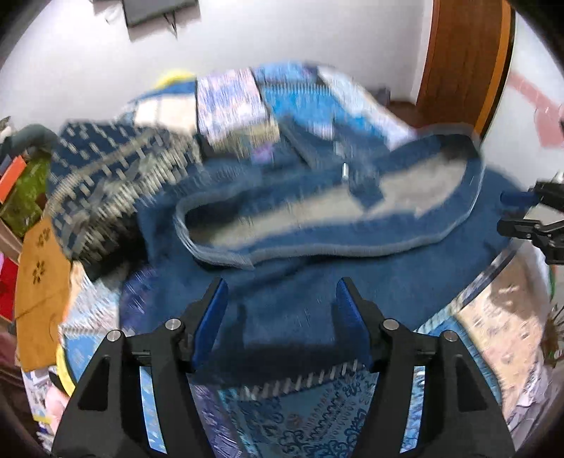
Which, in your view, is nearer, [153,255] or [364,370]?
[364,370]

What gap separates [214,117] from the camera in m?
0.456

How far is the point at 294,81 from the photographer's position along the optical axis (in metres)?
0.527

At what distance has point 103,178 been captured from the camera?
175 millimetres

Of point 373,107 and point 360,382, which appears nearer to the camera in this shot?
point 360,382

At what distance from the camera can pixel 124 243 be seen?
205mm

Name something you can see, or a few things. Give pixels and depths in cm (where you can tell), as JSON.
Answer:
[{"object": "blue denim jacket", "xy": [317, 278]}, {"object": "wooden door", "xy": [462, 53]}, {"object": "dark blue patterned cloth", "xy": [106, 176], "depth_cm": 17.8}, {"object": "patchwork bedspread", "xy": [317, 416]}]

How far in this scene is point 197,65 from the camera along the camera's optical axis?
0.925 metres

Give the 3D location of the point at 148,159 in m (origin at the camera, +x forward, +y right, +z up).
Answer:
(0.217, -0.162, 0.083)

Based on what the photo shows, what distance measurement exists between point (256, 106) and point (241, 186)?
1.099ft

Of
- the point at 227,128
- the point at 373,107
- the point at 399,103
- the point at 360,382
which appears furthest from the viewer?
the point at 399,103

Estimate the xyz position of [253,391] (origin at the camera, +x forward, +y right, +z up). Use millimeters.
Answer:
(138, -23, -133)

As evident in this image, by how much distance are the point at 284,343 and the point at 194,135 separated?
9.88 inches

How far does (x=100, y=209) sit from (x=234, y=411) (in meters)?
0.222

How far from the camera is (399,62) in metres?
1.291

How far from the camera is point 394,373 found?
0.048 meters

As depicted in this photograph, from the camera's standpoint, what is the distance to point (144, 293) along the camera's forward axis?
0.220m

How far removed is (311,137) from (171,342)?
27.7 cm
